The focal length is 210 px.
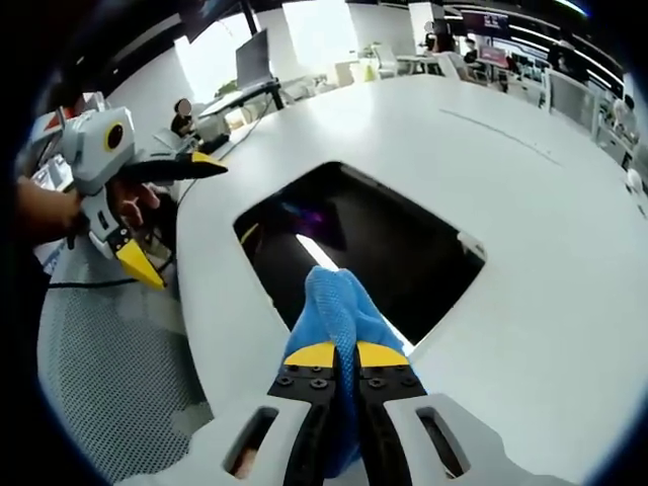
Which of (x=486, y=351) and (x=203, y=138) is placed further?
(x=203, y=138)

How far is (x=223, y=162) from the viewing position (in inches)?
15.77

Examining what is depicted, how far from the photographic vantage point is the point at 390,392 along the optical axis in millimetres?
62

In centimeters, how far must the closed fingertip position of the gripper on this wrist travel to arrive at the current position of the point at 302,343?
3.4

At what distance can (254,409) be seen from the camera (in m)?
0.050

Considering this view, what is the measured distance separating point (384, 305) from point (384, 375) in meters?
0.073

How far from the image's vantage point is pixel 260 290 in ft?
0.568

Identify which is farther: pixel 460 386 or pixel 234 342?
pixel 234 342

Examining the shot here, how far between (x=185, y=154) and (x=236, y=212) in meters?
0.106

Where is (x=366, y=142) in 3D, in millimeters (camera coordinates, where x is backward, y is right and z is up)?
(-305, 44, 167)

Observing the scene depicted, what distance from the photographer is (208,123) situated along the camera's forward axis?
6.273ft

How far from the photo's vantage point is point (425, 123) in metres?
0.327

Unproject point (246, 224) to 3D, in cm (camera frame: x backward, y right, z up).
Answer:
(-23.3, -10.7, 2.8)

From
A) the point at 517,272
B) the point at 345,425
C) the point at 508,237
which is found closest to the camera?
the point at 345,425

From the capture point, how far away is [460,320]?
0.127 meters

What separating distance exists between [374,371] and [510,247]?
0.554ft

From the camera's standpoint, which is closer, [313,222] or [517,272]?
[517,272]

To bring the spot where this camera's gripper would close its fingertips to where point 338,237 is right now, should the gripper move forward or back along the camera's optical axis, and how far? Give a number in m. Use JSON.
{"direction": "forward", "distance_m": 0.063}

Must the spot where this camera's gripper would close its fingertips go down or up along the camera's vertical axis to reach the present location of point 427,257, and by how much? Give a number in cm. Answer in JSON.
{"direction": "up", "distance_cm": 4.8}

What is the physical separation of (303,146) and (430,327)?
337mm

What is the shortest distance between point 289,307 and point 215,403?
4.31 inches

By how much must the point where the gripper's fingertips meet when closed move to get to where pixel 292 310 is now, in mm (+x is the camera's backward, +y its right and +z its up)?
(-28, -46, 8)

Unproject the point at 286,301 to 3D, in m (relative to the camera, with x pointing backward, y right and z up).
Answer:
(-0.162, -0.041, -0.042)

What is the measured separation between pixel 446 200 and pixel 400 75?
11.735ft

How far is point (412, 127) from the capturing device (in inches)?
12.64

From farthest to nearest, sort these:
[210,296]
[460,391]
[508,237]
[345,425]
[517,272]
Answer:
[210,296]
[508,237]
[517,272]
[460,391]
[345,425]

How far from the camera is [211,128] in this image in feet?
6.437
